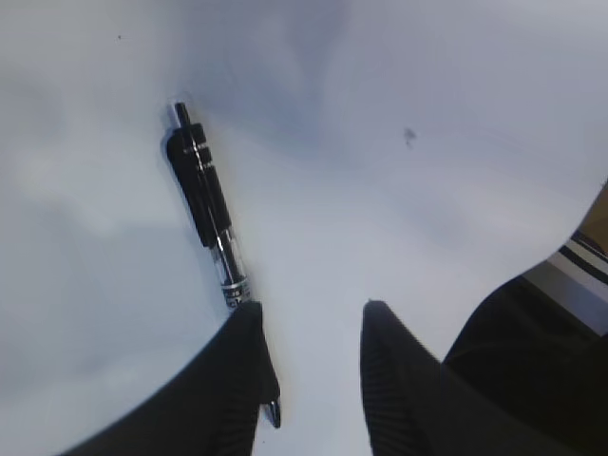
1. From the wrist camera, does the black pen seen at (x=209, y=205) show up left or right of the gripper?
left
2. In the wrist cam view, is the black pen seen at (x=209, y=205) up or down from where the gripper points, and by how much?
up by 9 millimetres
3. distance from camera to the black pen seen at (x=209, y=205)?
185 millimetres
